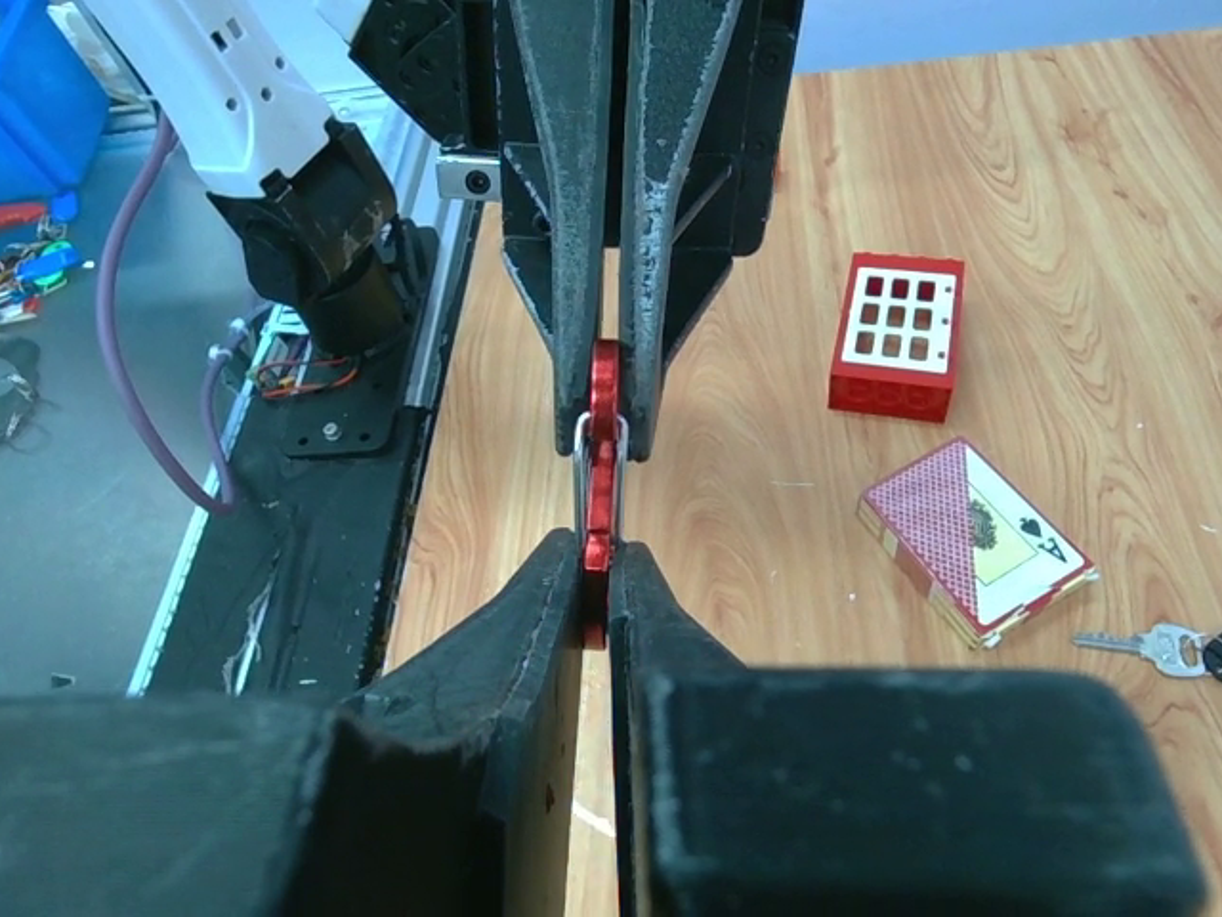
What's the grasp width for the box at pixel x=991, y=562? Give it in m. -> 0.090 m.
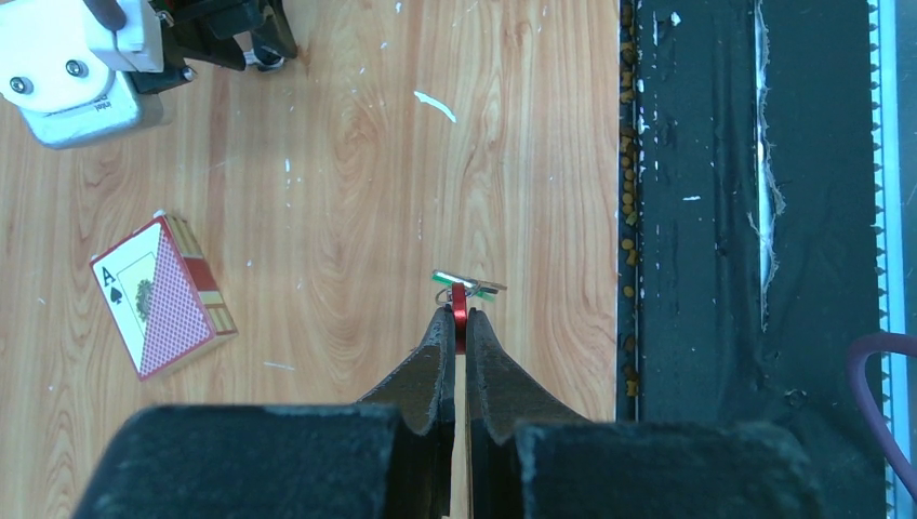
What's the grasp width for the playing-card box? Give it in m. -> 0.069 m.
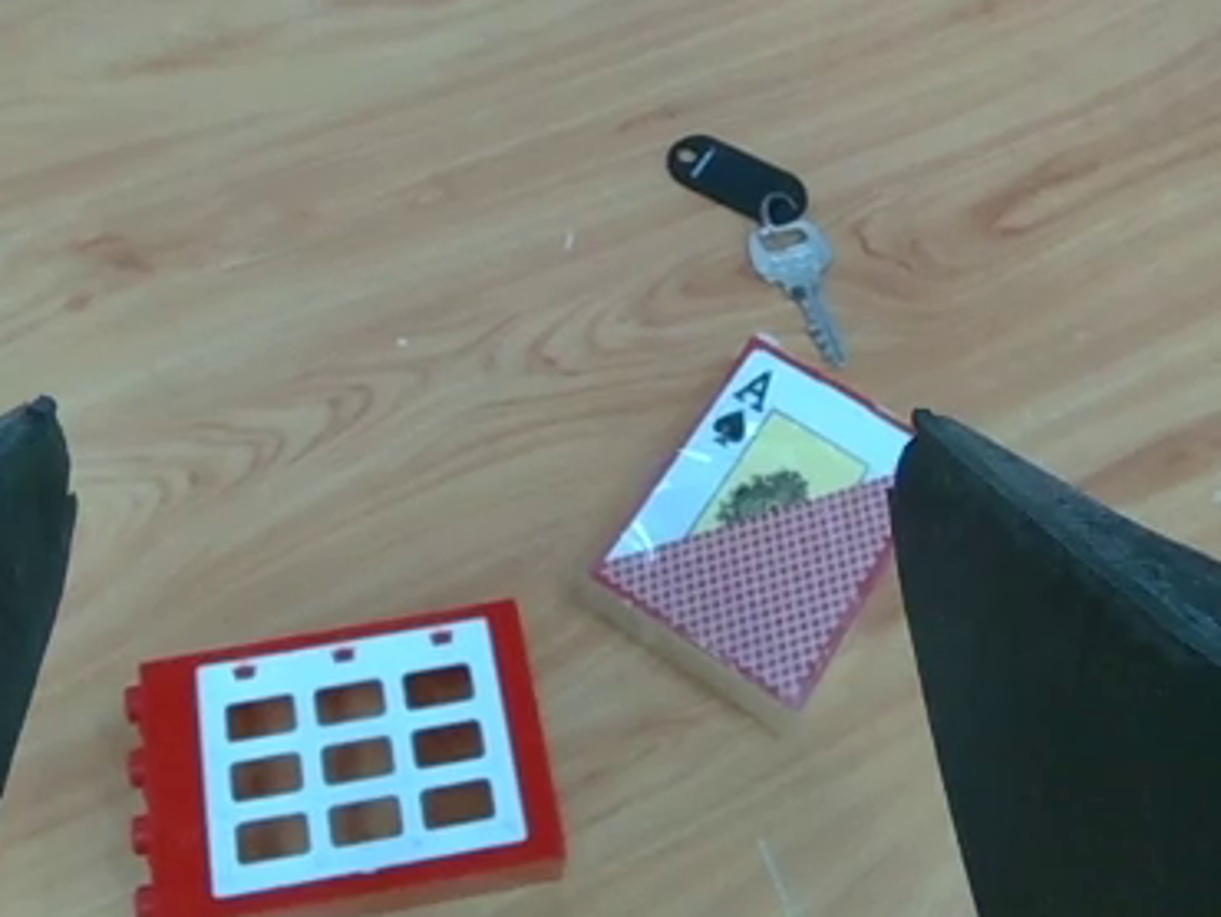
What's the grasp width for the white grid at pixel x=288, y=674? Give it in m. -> 0.072 m.
